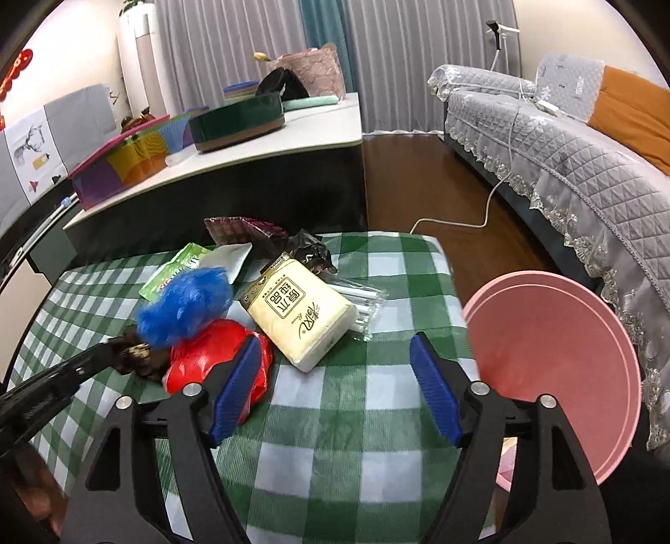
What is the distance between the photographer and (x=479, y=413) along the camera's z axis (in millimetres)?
61

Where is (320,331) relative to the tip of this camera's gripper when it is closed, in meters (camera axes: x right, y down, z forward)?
(-0.010, -0.002, 0.023)

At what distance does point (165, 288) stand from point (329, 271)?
0.129 meters

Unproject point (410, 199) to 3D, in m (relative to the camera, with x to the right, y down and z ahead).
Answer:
(0.296, -0.297, 0.952)

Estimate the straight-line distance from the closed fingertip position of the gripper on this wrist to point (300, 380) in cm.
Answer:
4.9

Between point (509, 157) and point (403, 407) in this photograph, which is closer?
point (403, 407)

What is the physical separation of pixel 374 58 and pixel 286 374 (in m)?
2.177

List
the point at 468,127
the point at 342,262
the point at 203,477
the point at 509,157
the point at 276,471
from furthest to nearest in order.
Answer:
the point at 468,127 → the point at 509,157 → the point at 342,262 → the point at 276,471 → the point at 203,477

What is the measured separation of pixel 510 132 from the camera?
61.5 cm

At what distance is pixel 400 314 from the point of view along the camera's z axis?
186 millimetres

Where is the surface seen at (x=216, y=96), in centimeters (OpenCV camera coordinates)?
(-102.4, -154.2, 165.3)

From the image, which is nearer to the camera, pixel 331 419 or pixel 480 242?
pixel 331 419

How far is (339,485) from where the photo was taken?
0.342 ft

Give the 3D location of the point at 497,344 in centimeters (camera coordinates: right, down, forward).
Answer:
(22.1, 9.5, 29.0)

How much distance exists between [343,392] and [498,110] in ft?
3.350

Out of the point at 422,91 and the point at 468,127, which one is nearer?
the point at 468,127

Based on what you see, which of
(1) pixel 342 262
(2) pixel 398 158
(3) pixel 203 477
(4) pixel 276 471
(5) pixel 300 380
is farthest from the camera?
(2) pixel 398 158

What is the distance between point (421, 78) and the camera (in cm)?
150.9

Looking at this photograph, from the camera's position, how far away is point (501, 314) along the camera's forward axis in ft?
0.843

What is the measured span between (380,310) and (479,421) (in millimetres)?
137

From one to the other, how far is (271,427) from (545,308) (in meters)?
0.325

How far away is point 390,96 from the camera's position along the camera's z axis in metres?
1.666

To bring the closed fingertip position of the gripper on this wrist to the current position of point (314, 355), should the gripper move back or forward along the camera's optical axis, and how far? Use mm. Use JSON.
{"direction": "forward", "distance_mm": 25}

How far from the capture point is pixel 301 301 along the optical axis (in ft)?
0.536

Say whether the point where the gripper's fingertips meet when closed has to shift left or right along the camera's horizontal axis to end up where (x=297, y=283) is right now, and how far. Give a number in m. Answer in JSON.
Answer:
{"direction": "left", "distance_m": 0.026}

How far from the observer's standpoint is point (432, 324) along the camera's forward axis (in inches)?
6.81

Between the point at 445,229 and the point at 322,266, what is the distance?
2.259ft
